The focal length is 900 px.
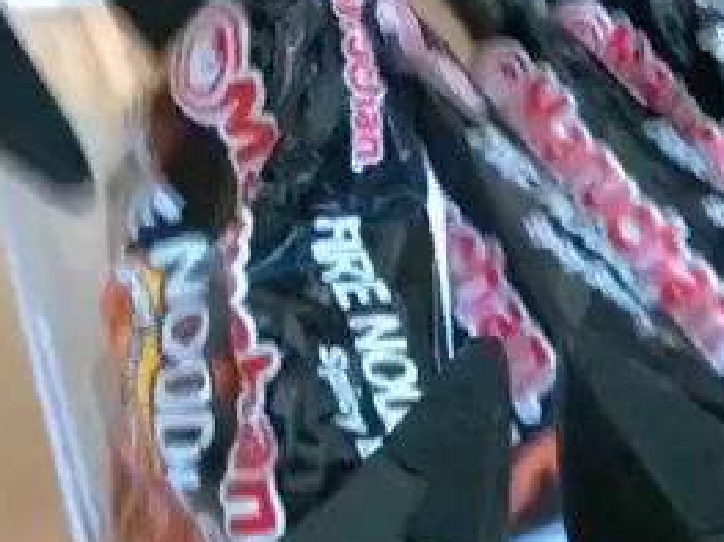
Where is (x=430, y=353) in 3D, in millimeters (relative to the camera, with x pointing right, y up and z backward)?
(10, -12, -135)

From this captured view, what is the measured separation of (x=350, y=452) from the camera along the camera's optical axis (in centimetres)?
13.1

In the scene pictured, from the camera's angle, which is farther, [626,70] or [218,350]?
[626,70]

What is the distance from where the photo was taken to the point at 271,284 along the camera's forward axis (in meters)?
0.140

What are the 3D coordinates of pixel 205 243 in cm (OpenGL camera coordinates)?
(-2.5, 0.5, -14.9)

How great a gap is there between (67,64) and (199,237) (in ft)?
0.725

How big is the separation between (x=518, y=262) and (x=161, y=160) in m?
0.065

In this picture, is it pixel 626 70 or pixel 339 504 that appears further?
pixel 626 70

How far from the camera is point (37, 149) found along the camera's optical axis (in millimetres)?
174

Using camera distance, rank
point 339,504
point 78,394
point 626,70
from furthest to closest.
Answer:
point 78,394 > point 626,70 > point 339,504

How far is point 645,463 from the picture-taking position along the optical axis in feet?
0.235

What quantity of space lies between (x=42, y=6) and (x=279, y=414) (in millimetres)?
280

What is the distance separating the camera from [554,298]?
157 mm

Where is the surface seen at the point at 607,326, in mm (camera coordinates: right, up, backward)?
(44, -10, -159)

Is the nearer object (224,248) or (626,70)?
(224,248)

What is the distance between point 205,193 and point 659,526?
10.3 cm

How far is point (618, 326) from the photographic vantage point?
6.32 inches

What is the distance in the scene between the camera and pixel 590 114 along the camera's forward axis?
199 mm

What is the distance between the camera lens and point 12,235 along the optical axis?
290 mm

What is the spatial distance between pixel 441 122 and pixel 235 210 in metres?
0.041

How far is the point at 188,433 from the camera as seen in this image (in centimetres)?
14.3

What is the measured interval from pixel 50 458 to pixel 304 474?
138mm

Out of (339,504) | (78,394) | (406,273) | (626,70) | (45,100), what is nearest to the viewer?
(339,504)
